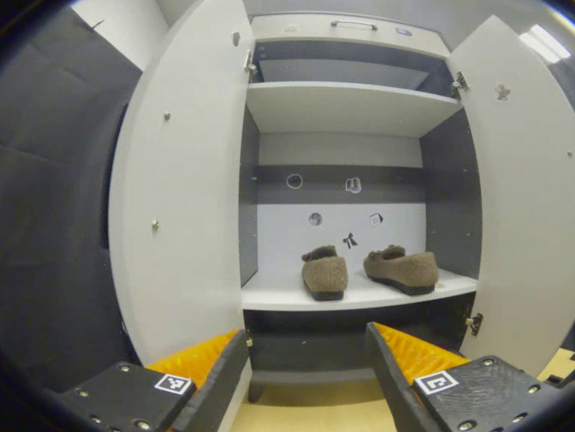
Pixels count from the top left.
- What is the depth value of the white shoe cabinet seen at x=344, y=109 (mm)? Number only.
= 524
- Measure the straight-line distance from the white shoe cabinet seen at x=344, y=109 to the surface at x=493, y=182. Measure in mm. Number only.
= 396
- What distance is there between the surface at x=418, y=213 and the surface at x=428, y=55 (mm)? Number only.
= 527
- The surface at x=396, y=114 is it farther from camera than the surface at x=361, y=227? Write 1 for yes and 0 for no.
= 0
